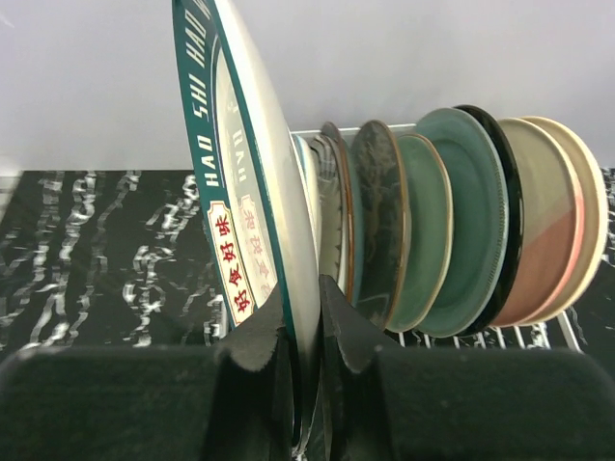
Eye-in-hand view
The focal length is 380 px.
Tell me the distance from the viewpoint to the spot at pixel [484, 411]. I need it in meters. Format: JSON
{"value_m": 0.030}
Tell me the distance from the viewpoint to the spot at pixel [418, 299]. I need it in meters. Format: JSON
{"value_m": 0.315}
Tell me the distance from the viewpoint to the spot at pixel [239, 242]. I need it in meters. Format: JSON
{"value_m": 0.236}
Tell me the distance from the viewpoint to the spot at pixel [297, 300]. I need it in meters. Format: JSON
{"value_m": 0.099}
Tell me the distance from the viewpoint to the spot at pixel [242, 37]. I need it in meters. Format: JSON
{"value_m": 0.102}
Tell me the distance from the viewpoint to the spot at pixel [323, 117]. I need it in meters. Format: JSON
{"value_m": 0.466}
